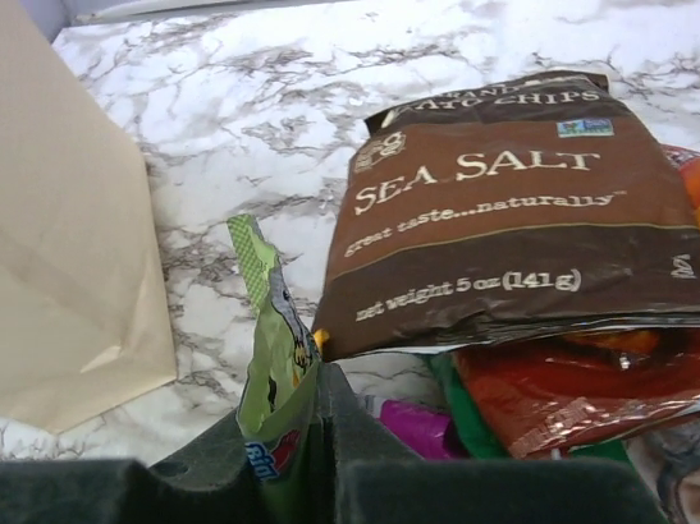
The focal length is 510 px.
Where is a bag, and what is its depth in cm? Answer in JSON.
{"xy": [41, 313], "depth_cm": 29.1}
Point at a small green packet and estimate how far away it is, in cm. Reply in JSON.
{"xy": [275, 412], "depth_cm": 9.1}
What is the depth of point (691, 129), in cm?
31.9
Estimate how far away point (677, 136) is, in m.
0.321
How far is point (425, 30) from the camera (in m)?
0.442
